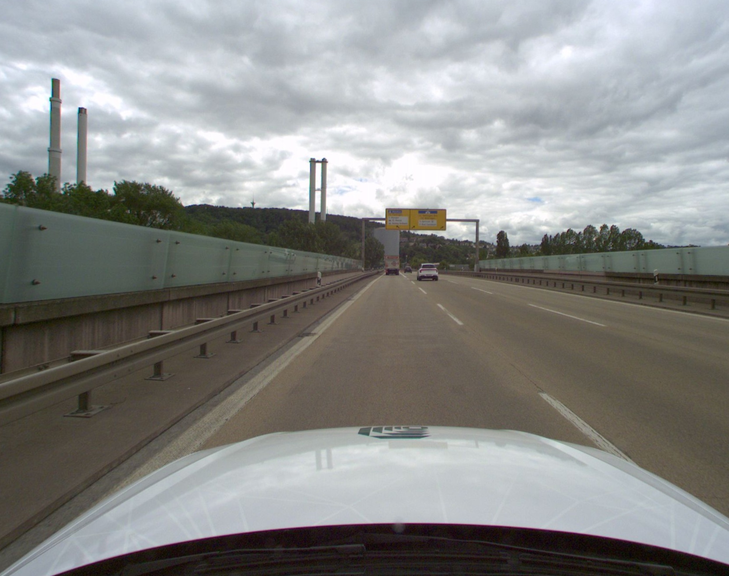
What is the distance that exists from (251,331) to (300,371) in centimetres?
365

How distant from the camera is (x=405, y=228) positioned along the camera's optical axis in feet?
183

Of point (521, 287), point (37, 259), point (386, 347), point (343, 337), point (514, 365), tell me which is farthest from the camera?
point (521, 287)

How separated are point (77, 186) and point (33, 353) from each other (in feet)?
159

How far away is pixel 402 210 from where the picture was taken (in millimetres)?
55792

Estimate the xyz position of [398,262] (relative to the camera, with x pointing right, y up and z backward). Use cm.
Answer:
(627, 457, -7512)

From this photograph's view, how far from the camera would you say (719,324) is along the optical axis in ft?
33.7

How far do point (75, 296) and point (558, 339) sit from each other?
824cm

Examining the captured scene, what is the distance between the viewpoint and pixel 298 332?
990 cm

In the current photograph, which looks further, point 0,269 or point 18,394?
point 0,269

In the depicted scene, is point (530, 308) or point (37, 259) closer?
point (37, 259)

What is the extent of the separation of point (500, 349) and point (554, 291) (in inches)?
688

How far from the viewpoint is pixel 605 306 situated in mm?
14984

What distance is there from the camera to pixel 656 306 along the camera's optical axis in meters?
14.3

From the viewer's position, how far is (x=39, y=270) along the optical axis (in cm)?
500

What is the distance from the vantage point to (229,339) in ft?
27.6

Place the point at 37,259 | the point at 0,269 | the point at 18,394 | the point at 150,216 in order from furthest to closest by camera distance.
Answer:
1. the point at 150,216
2. the point at 37,259
3. the point at 0,269
4. the point at 18,394

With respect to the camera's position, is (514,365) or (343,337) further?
(343,337)

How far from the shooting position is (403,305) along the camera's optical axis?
54.7ft

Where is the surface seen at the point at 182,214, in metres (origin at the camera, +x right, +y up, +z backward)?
(-25.29, 10.32, -60.93)

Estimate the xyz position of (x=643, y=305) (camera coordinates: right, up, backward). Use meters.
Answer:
(10.15, -0.62, -14.99)

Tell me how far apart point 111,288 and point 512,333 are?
766cm

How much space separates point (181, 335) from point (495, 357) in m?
4.74
